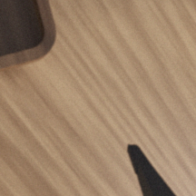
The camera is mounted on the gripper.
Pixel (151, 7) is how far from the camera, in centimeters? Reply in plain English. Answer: Along the camera's viewing axis, pixel (151, 7) is 19.7 centimeters out.
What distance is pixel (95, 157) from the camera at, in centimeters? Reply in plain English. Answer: The depth of pixel (95, 157) is 19.5 centimeters.
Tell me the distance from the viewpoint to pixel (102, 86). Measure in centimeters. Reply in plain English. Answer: The image puts pixel (102, 86) at a depth of 19.2 centimeters.
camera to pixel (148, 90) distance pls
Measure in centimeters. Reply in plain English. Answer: The scene depth at pixel (148, 90) is 20.1 centimeters.
